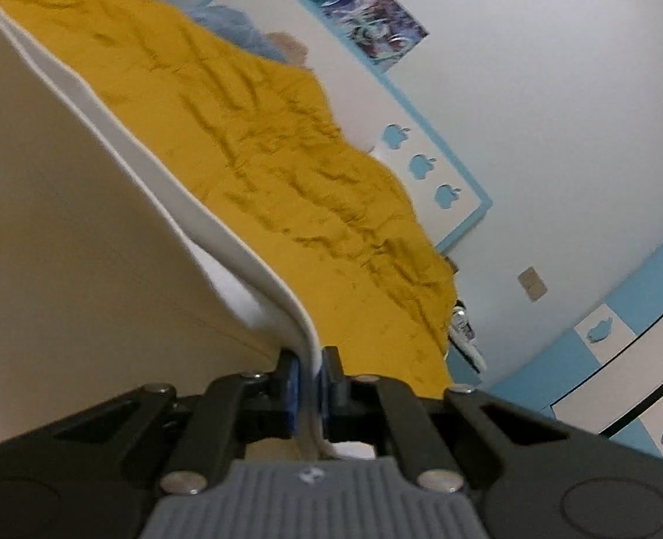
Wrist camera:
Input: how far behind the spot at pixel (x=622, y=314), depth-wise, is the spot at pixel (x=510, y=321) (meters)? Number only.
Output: 0.31
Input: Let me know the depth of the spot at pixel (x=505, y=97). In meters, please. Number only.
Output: 1.70
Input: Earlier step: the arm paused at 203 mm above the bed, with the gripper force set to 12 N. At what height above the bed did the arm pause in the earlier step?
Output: 203 mm
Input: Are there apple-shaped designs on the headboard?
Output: Yes, there are blue apple shapes on it.
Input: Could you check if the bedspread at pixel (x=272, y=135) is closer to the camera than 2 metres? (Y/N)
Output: Y
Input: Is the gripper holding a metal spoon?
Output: No, it is holding the edge of a pale piece of fabric.
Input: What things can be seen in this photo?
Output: Black gripper, pale fabric, yellow bedding, white and blue headboard, poster, wall plate, blue and white furniture.
